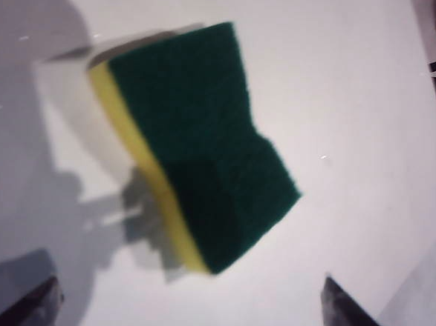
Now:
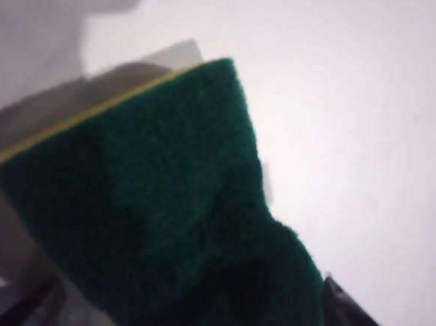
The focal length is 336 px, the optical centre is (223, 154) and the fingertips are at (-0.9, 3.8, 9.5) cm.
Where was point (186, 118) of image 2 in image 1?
[207, 53]
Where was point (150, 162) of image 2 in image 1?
[187, 75]
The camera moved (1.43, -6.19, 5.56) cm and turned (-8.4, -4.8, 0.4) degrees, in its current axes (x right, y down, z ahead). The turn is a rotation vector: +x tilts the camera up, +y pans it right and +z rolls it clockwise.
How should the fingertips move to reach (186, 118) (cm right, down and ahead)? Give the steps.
In image 1: (207, 53)
Lens distortion: small
With the camera's turn undone = (207, 53) rotated by (8.4, 4.8, -0.4) degrees = (234, -4)
Disparity in y = -4 - 118 = -122 px
Pixels from centre = -4 - 154 = -158 px
Depth = (focal length · move down - pixels from centre · move ahead) / disparity = (336 · (-6.19) - (-158) · 5.56) / (-122) = (-2079.84 - (-878.48)) / (-122) = -1201.36 / (-122) = 9.8 cm
Right of the camera = (x - centre x) · depth / focal length = (186 - 223) · 9.8 / 336 = -1.1 cm
Down from the camera = (y - centre y) · depth / focal length = (118 - 154) · 9.8 / 336 = -1.1 cm
Offset = (right, down, depth) - fingertips = (-1.1, -1.1, 9.8) - (-0.9, 3.8, 9.5) = (-0.2, -4.9, 0.3) cm
If I closed now, would that point be between the fingertips? no
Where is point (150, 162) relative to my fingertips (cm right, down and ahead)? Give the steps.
In image 1: (187, 75)
Lens distortion: small
With the camera's turn undone = (187, 75) rotated by (8.4, 4.8, -0.4) degrees = (214, 22)
Disparity in y = 22 - 162 = -140 px
Pixels from centre = 22 - 154 = -132 px
Depth = (focal length · move down - pixels from centre · move ahead) / disparity = (336 · (-6.19) - (-132) · 5.56) / (-140) = (-2079.84 - (-733.92)) / (-140) = -1345.92 / (-140) = 9.6 cm
Right of the camera = (x - centre x) · depth / focal length = (150 - 223) · 9.6 / 336 = -2.1 cm
Down from the camera = (y - centre y) · depth / focal length = (162 - 154) · 9.6 / 336 = 0.2 cm
Offset = (right, down, depth) - fingertips = (-2.1, 0.2, 9.6) - (-0.9, 3.8, 9.5) = (-1.2, -3.6, 0.1) cm
If I closed now, would that point be between the fingertips? no
